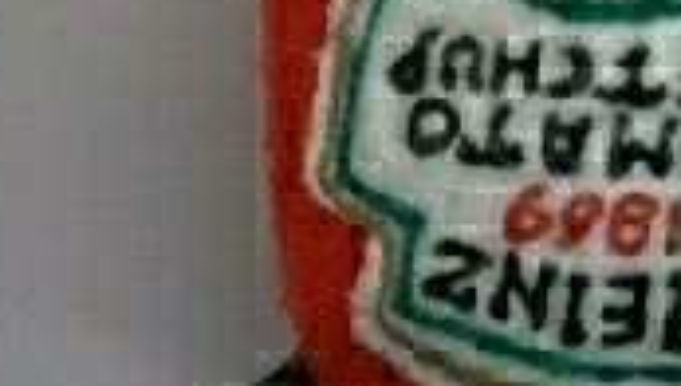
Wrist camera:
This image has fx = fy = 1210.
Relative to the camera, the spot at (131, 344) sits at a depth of 186 millimeters.
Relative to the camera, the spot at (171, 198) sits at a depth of 184 millimeters.
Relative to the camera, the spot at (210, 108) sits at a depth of 183 millimeters.
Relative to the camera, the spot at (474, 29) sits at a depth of 128 millimeters.
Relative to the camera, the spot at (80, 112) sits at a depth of 181 millimeters.
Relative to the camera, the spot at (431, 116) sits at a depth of 130 millimeters.
